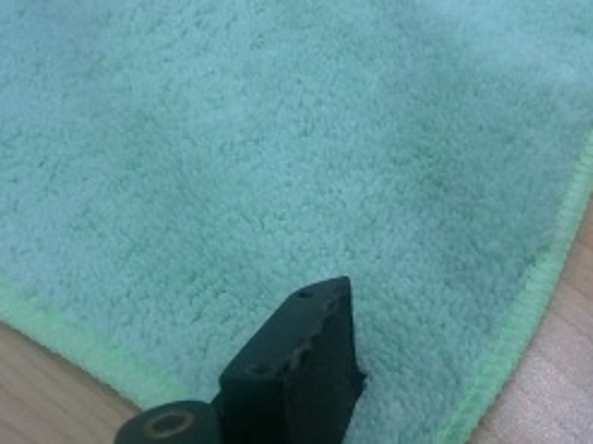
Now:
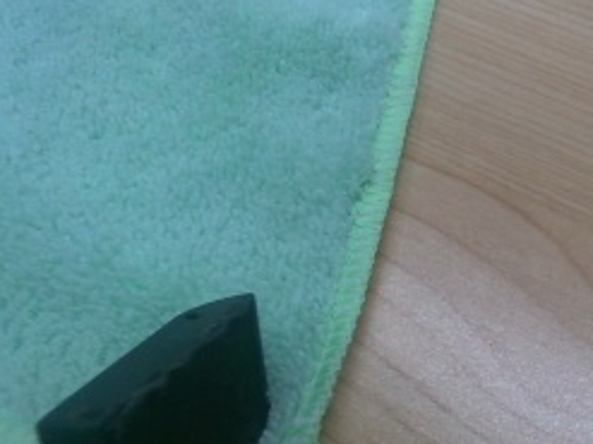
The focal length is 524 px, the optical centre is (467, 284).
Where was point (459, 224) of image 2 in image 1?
out of view
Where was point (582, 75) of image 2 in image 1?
out of view
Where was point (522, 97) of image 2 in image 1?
out of view
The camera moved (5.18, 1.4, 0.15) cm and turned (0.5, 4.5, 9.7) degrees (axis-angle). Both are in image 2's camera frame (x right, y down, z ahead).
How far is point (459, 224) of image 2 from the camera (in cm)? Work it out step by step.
Same point in image 1: out of view, so can't triangulate
Depth ≈ 11.5 cm
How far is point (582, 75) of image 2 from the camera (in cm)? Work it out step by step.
Same point in image 1: out of view, so can't triangulate
Depth ≈ 13.4 cm
